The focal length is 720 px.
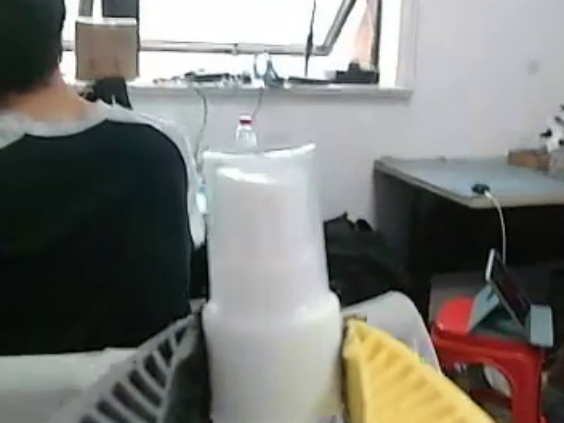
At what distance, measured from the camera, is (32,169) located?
35.33 inches

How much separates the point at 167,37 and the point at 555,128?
1.446 m

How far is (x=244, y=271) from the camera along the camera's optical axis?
4.48 inches

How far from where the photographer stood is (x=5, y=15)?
88.5cm

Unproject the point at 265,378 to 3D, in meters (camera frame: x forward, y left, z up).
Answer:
(0.117, 0.003, -0.027)

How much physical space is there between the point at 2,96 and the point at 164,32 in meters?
1.450

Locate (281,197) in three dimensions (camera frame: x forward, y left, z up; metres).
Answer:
(0.112, 0.000, 0.002)

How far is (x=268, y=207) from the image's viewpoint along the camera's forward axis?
0.366 feet

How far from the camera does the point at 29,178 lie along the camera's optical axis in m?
0.895

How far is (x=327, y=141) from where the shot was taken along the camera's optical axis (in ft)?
8.107

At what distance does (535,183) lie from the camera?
88.20 inches

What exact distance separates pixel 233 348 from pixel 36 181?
0.837 meters

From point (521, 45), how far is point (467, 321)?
1224 mm

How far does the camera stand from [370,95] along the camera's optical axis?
98.06 inches

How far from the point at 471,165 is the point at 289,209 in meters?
2.505

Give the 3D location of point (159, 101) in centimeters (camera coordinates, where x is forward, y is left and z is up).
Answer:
(233.0, 39.6, 35.5)

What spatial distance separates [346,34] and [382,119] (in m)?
0.322

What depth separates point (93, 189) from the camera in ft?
3.026
